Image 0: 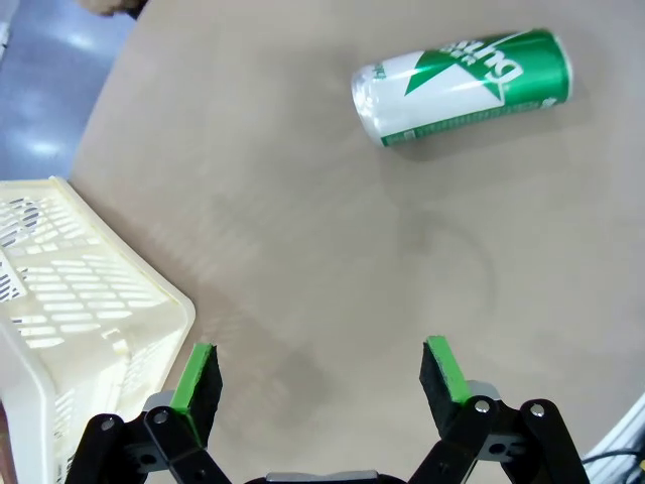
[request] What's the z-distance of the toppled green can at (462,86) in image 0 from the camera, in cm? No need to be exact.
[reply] approx. 18 cm
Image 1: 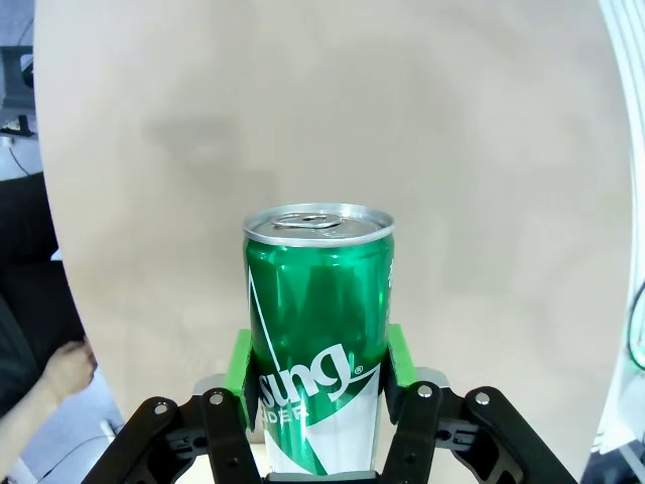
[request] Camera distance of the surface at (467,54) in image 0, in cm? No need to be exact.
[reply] approx. 18 cm
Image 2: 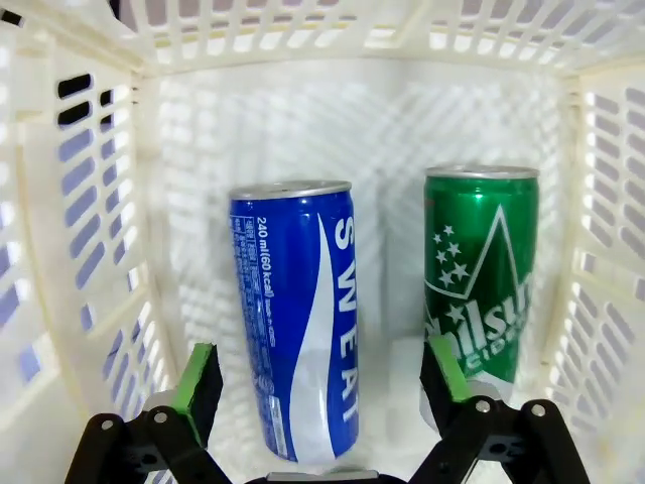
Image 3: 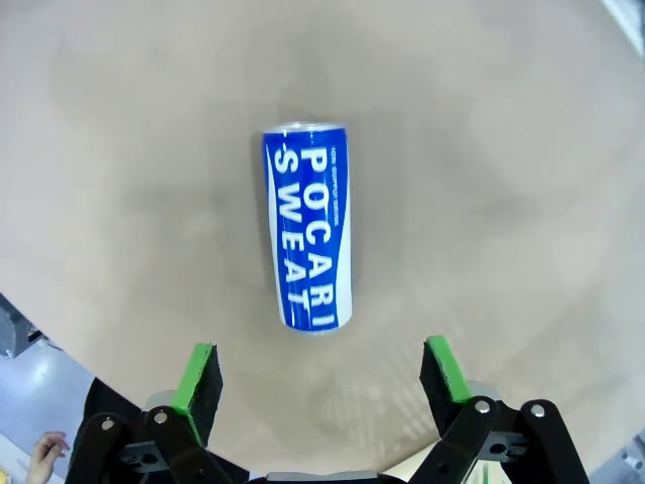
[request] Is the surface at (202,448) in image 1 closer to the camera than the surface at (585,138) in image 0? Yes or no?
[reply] yes
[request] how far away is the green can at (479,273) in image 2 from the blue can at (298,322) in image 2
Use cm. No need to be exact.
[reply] approx. 7 cm
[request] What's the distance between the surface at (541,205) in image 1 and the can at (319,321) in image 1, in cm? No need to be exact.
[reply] approx. 25 cm
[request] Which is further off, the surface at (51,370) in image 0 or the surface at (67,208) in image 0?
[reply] the surface at (67,208) in image 0
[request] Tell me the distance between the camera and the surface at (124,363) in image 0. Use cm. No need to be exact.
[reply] approx. 23 cm
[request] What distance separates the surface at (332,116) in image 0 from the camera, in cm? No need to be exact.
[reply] approx. 25 cm
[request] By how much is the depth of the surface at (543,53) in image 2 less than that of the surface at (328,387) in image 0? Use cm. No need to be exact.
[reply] 15 cm
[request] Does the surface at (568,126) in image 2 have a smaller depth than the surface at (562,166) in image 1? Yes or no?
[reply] yes
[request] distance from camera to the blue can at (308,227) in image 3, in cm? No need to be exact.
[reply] approx. 21 cm
